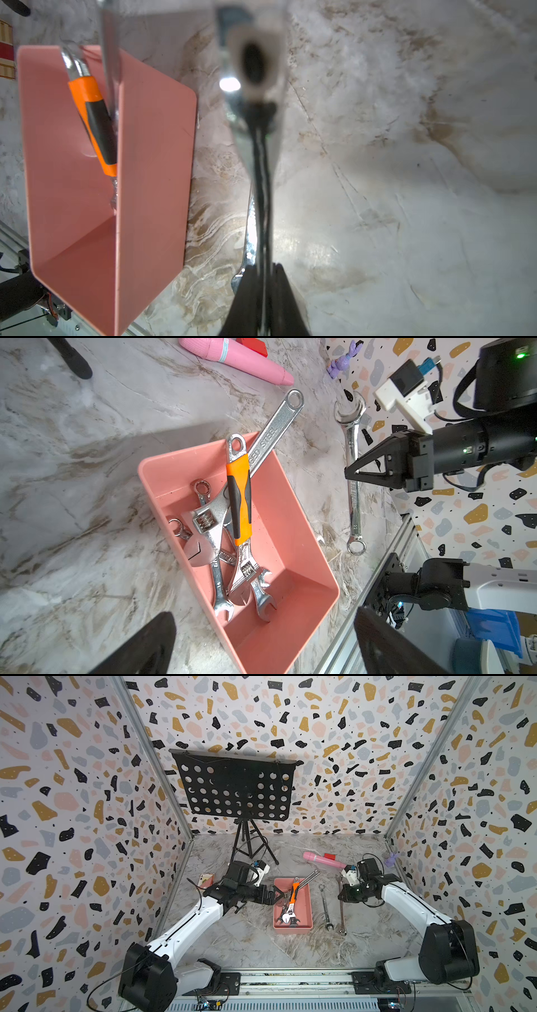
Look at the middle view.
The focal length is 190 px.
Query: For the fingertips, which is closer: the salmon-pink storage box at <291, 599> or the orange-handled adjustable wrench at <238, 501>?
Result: orange-handled adjustable wrench
